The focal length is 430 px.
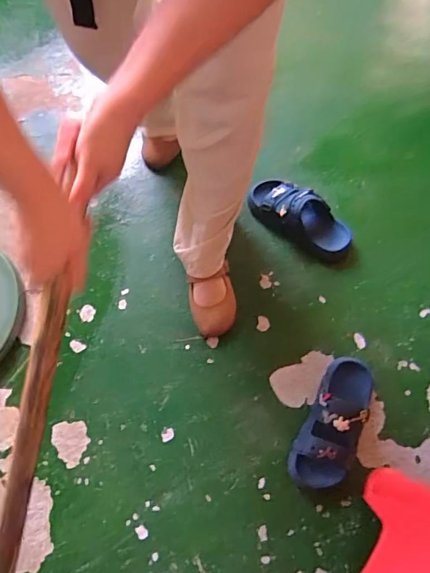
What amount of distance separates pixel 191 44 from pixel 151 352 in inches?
24.66

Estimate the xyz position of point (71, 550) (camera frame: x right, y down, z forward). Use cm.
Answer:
(-25.3, 46.6, 76.6)

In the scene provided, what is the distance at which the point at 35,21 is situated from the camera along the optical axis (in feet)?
4.118

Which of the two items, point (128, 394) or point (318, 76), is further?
point (318, 76)

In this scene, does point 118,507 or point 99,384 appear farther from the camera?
point 99,384

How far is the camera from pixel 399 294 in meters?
0.927

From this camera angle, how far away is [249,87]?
618 mm

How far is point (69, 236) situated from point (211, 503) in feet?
1.893

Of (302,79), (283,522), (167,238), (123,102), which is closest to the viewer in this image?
(123,102)

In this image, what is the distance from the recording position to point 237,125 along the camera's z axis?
2.127 feet

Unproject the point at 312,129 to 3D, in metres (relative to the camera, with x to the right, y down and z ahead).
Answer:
(0.304, -0.492, 1.357)

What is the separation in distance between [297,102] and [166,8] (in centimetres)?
108.5

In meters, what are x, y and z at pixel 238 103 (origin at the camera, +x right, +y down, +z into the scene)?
(0.034, -0.266, 0.631)

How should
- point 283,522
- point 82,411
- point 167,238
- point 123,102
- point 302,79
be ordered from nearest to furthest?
point 123,102 → point 283,522 → point 82,411 → point 167,238 → point 302,79

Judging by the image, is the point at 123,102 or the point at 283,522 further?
the point at 283,522

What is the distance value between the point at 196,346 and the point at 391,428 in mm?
403

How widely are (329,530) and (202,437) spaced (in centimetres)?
27.3

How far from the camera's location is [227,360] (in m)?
0.876

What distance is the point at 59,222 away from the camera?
42.7cm

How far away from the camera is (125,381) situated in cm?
87.4

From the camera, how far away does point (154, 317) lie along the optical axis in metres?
0.932

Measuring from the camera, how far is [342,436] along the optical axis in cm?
74.5

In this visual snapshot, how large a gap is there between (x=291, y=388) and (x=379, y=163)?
29.46 inches
